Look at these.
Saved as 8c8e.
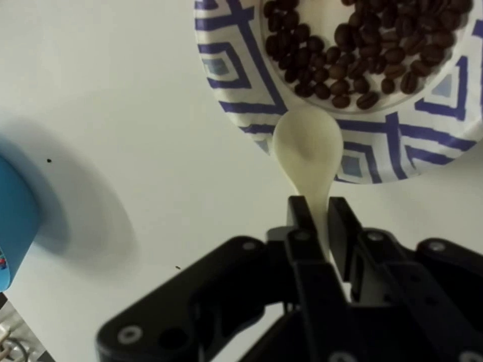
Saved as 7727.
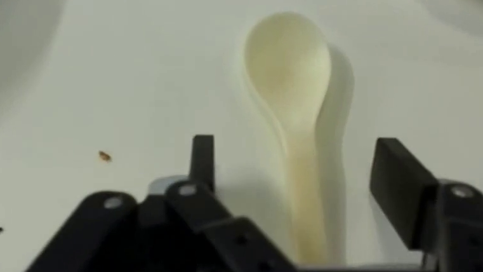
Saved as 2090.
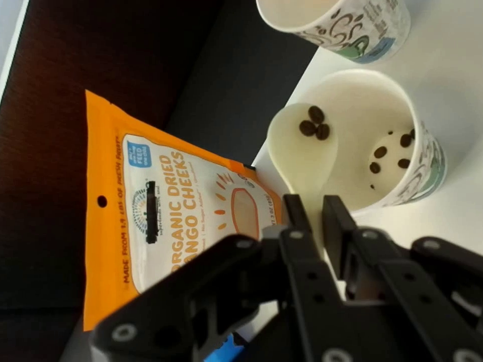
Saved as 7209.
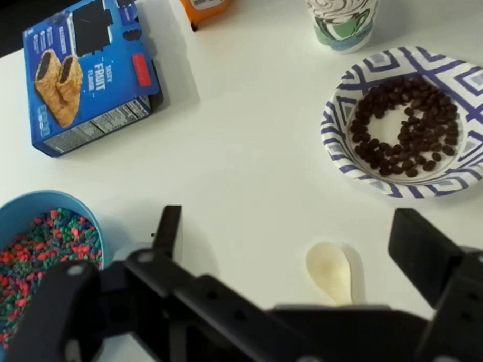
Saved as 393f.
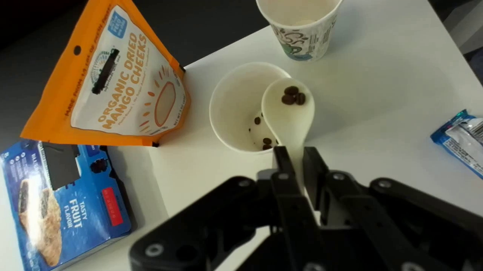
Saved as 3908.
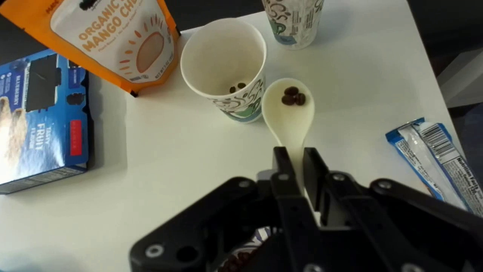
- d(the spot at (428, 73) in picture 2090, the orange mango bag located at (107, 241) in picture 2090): 27 cm
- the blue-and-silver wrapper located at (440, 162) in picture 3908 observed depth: 28 cm
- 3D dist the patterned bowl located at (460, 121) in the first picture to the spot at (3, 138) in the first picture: 38 cm
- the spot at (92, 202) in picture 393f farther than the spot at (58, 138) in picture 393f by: 14 cm
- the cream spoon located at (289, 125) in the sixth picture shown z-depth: 19 cm
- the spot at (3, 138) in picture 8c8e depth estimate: 35 cm
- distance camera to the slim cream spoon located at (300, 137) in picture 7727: 18 cm
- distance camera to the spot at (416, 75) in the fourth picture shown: 38 cm
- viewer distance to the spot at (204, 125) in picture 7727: 18 cm
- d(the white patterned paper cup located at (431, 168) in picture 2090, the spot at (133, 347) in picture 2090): 21 cm
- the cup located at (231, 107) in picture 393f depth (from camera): 30 cm
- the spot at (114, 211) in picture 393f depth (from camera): 36 cm
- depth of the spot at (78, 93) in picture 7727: 18 cm
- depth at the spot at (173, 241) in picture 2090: 26 cm
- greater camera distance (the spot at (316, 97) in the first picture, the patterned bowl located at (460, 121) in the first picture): the spot at (316, 97) in the first picture
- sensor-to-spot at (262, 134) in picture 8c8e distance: 20 cm
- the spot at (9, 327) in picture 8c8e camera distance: 293 cm
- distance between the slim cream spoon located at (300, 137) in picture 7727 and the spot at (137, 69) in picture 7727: 7 cm
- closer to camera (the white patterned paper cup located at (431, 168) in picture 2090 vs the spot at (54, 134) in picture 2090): the white patterned paper cup located at (431, 168) in picture 2090
